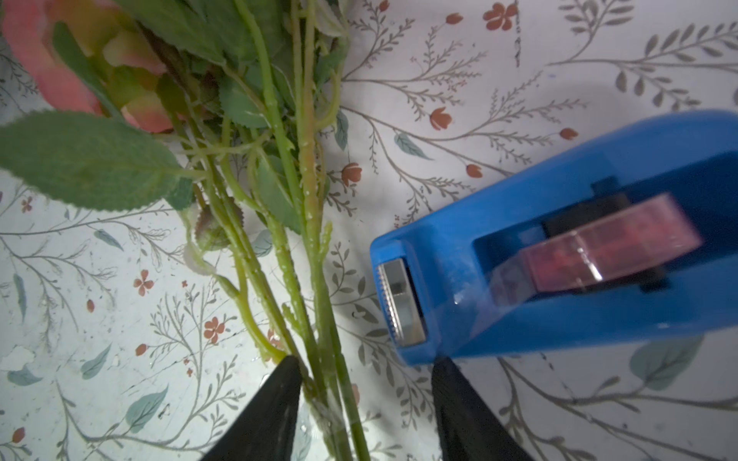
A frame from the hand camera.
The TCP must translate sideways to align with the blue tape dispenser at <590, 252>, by 5.7 centimeters right.
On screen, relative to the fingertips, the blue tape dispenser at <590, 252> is higher.
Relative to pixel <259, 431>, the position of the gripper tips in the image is higher.
